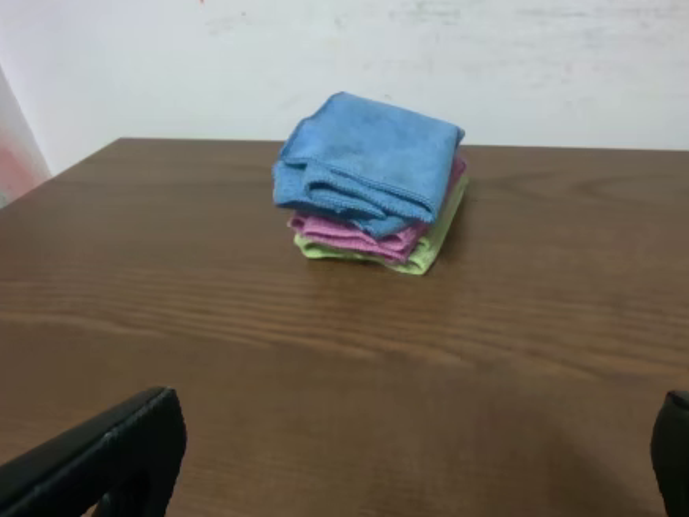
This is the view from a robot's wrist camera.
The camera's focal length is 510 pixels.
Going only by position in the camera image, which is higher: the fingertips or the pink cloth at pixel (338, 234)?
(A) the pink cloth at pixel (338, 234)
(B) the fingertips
(A) the pink cloth at pixel (338, 234)
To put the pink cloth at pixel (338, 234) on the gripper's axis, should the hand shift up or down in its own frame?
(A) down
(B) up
(A) down
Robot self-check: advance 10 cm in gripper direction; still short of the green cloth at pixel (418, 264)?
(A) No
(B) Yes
(B) Yes
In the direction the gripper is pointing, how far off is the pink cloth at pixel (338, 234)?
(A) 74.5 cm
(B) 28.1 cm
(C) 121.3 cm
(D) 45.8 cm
(B) 28.1 cm
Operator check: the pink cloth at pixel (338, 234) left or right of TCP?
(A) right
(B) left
(B) left
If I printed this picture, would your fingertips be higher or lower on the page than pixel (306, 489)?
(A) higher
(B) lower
(A) higher
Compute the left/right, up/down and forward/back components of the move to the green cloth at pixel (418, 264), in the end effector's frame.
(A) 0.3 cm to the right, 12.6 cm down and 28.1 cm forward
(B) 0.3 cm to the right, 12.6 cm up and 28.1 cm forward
(A) 0.3 cm to the right, 12.6 cm down and 28.1 cm forward
